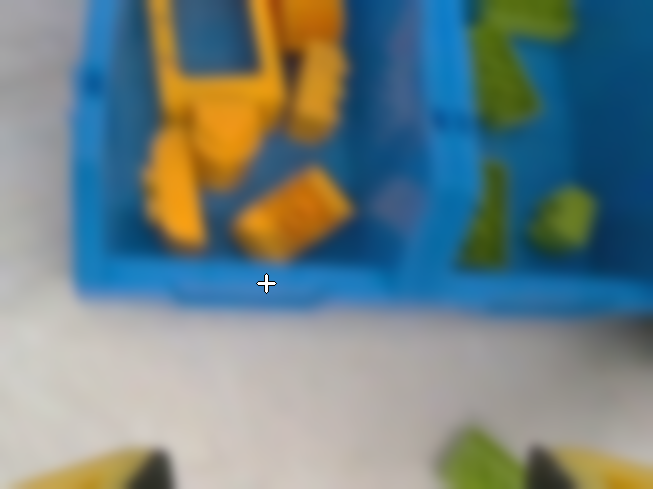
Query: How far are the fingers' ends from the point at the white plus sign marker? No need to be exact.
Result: ~221 millimetres
